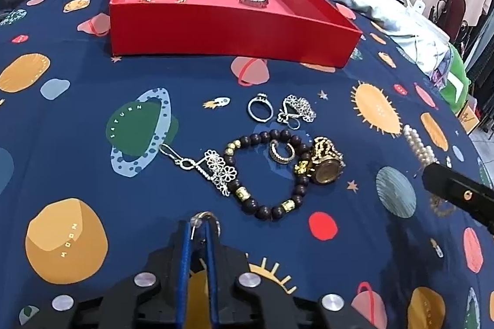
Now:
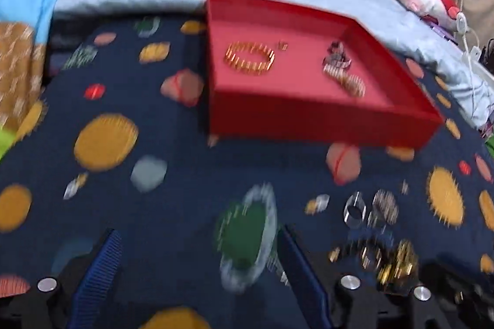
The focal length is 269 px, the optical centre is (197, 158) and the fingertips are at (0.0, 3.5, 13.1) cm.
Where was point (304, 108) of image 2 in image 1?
[202, 16]
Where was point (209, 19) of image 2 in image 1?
out of view
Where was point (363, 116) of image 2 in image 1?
[265, 22]
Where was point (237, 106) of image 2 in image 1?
[132, 19]
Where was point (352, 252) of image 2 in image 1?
[260, 142]
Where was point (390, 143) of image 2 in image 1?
[305, 59]
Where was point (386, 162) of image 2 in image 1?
[301, 72]
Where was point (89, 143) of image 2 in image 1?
[9, 76]
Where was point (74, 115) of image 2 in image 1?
out of view
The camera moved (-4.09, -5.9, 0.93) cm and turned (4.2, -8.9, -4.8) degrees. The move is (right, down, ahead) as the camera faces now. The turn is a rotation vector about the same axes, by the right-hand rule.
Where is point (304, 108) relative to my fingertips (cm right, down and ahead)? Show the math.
Match in image 1: (202, 16)
Lens distortion: too large to triangulate
Depth by eye ~ 18.7 cm
Right of the camera ~ 8.0 cm
Down from the camera ~ -3.7 cm
Offset = (right, down, depth) - fingertips = (8.0, -3.7, 18.7) - (0.0, 3.5, 13.1) = (8.0, -7.2, 5.6) cm
Between the fingers? no
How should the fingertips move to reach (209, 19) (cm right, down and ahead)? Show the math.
Match in image 1: out of view, so can't triangulate
Depth by eye ~ 25.7 cm
Right of the camera ~ 1.2 cm
Down from the camera ~ -14.7 cm
Offset = (right, down, depth) - fingertips = (1.2, -14.7, 25.7) - (0.0, 3.5, 13.1) = (1.2, -18.2, 12.6) cm
Between the fingers? no
